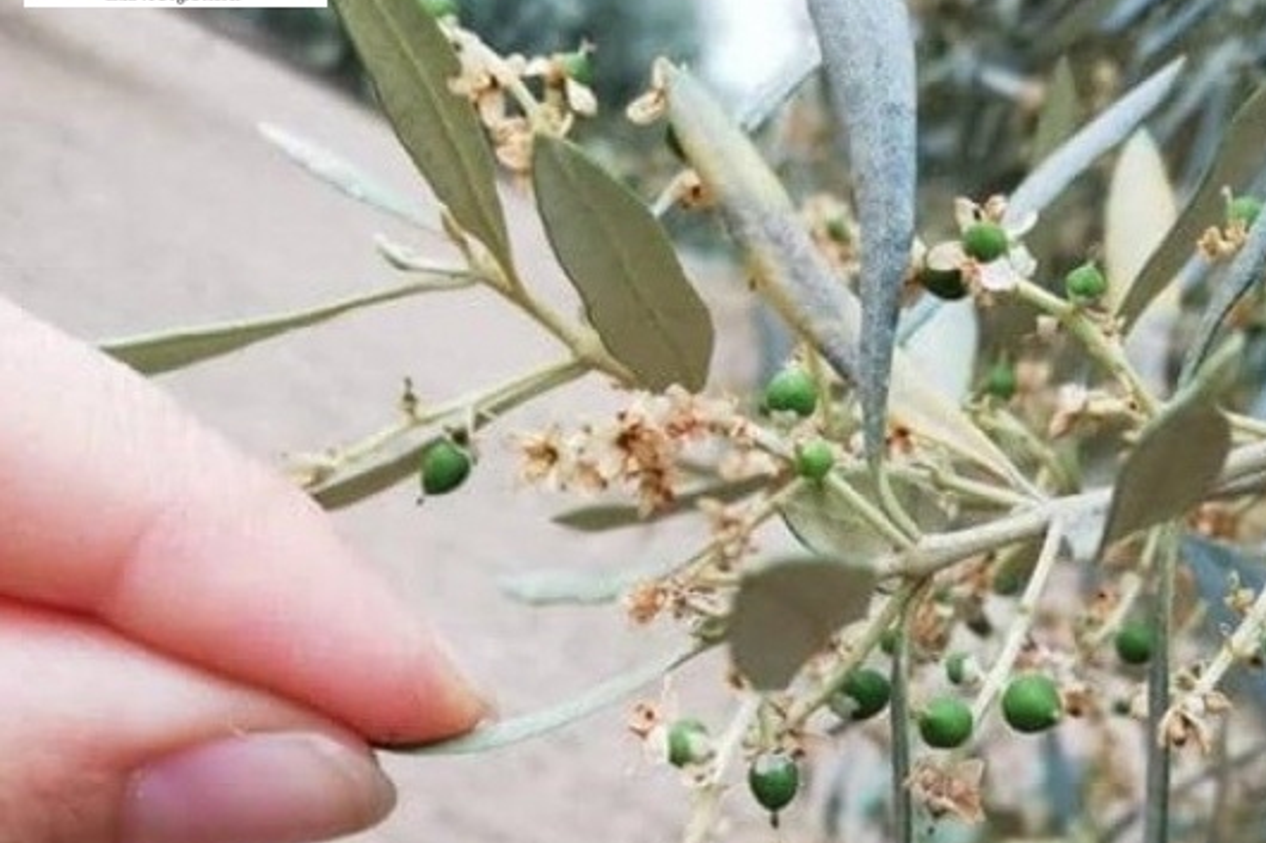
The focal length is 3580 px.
Question: I need the actual distance from the spot at (359, 648) to the olive leaf at (801, 263), not the on-screen one.
Answer: 3.9 centimeters

Question: How far from the camera would you say the olive leaf at (801, 263) is?
Answer: 24.1 centimeters

Question: For the log: distance between the spot at (347, 729) and the spot at (906, 457)?
Answer: 4.3 centimeters

Question: does the camera sit more than 14 centimeters from the spot at (906, 457)
Answer: yes

